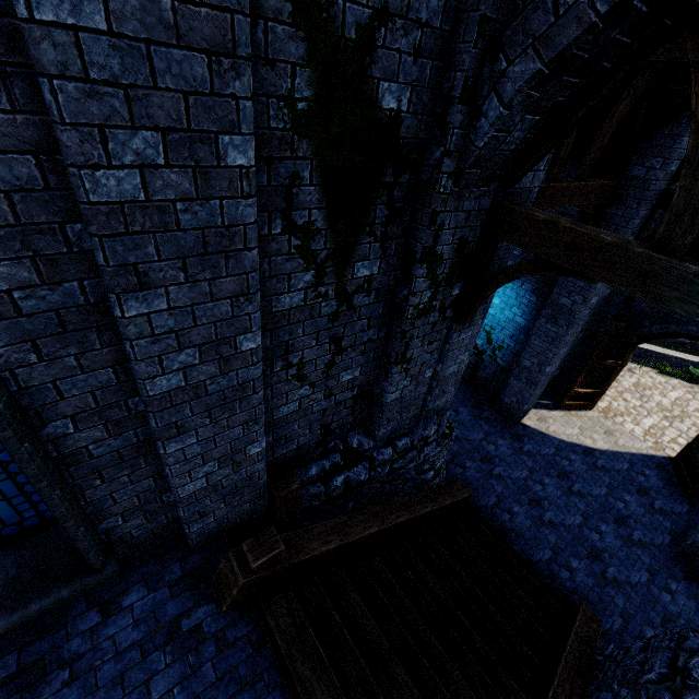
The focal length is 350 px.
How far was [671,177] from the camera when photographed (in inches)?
279

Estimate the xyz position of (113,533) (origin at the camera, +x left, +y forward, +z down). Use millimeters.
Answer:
(2569, 3797, 1999)

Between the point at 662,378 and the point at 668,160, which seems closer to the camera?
the point at 668,160

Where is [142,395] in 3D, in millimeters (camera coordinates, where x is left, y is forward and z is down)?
(1663, 2809, 373)

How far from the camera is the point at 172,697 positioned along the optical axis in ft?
10.9

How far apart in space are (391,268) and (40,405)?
11.4 ft

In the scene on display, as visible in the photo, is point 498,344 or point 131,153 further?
point 498,344

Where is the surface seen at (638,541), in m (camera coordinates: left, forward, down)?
(-6.94, 8.40, 4.61)

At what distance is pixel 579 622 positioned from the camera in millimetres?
6059

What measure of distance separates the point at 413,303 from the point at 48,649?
17.2 ft

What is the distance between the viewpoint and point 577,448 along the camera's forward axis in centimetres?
1057

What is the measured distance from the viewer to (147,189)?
80.9 inches

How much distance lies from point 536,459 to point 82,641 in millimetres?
10374

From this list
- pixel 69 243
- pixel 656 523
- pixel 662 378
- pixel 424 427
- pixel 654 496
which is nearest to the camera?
pixel 69 243

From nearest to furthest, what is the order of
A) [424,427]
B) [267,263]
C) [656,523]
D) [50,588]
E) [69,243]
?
[69,243], [267,263], [50,588], [424,427], [656,523]

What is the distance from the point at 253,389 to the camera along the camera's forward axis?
3.45 metres

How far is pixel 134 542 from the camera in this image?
408 centimetres

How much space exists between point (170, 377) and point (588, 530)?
33.0 feet

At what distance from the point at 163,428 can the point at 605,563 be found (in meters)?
9.75

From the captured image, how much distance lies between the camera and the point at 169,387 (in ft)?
9.43

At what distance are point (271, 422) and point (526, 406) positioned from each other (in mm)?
8930

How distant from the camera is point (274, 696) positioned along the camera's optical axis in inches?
135

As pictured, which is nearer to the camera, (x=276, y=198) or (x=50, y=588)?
(x=276, y=198)
